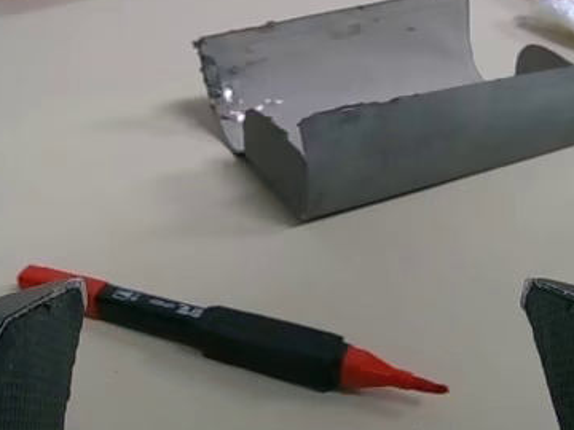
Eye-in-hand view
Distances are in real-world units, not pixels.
Question: How far is the spot at pixel (x=558, y=34) from the spot at pixel (x=286, y=413)? Roughly is fine.
Answer: Measured in 3D, the distance from the spot at pixel (x=558, y=34) to the spot at pixel (x=286, y=413) is 337 millimetres.

Question: If you measured straight from the spot at pixel (x=188, y=113) to the spot at pixel (x=432, y=203) with a ruler, what would you get? Roughly is fine.
Answer: The distance from the spot at pixel (x=188, y=113) to the spot at pixel (x=432, y=203) is 137 millimetres.

Question: Say how far the spot at pixel (x=144, y=279) is from the spot at pixel (x=472, y=155). Roughly is fine.
Answer: A straight line from the spot at pixel (x=144, y=279) to the spot at pixel (x=472, y=155) would be 142 millimetres long.

Question: Give the depth of the spot at pixel (x=321, y=319) relative to the camera. Roughly is fine.
Answer: From the lens, the spot at pixel (x=321, y=319) is about 197 millimetres away.

Question: Which one is closer up, the spot at pixel (x=286, y=413) or the spot at pixel (x=188, y=113)?
Answer: Of the spot at pixel (x=286, y=413) and the spot at pixel (x=188, y=113), the lower depth value goes to the spot at pixel (x=286, y=413).

Question: Work out how much farther the spot at pixel (x=432, y=203) lies from the camera than the spot at pixel (x=144, y=279) does. Roughly is fine.
Answer: Seen from the camera, the spot at pixel (x=432, y=203) lies further off than the spot at pixel (x=144, y=279) by about 38 millimetres.

Question: Tell me which of the spot at pixel (x=558, y=34) and the spot at pixel (x=472, y=155) sits nearer to the lens.
Answer: Of the spot at pixel (x=472, y=155) and the spot at pixel (x=558, y=34), the one nearer the lens is the spot at pixel (x=472, y=155).

